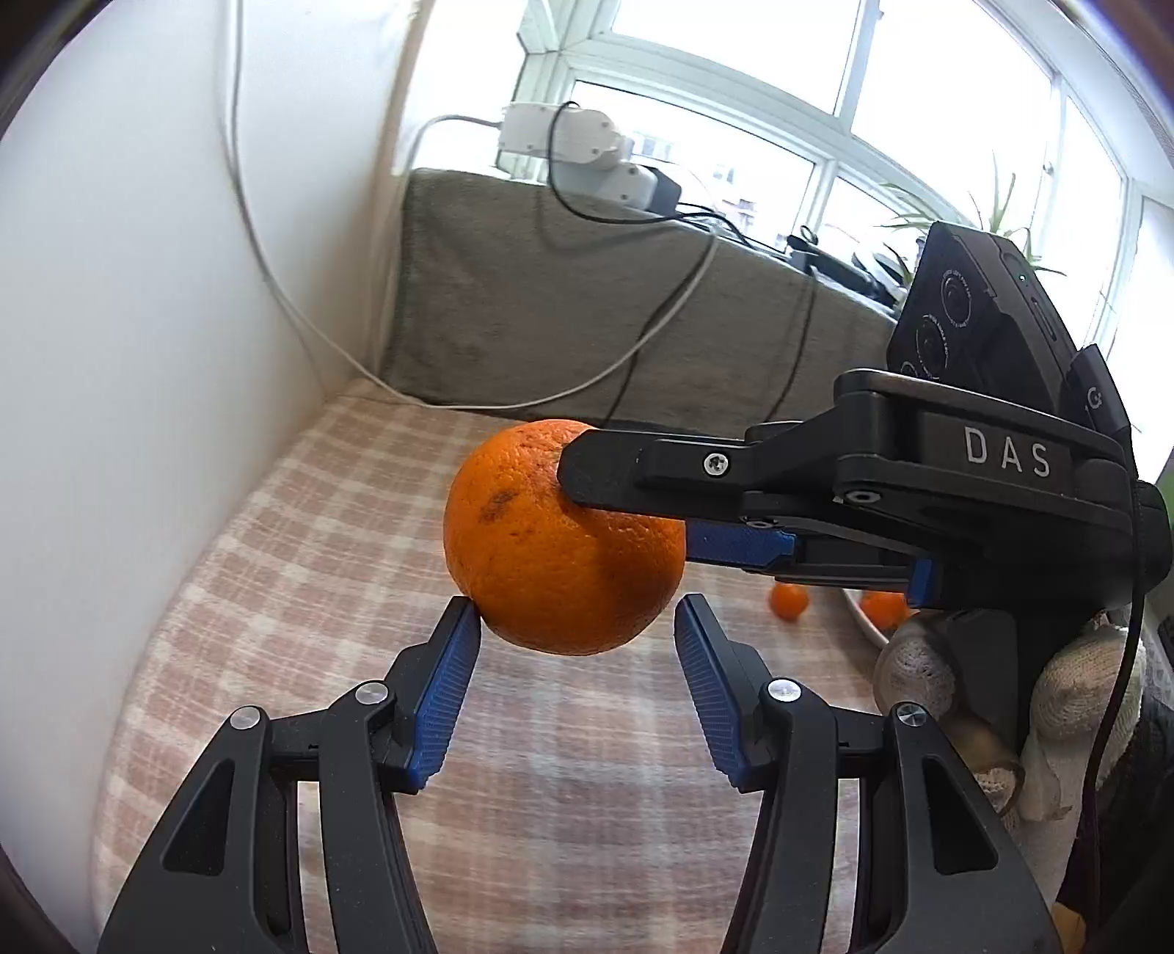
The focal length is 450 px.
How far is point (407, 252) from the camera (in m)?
0.320
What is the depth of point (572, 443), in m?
0.106
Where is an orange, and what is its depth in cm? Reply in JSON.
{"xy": [556, 574], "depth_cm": 10.5}
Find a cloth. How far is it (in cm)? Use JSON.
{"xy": [580, 820], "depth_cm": 15.1}
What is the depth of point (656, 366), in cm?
37.8
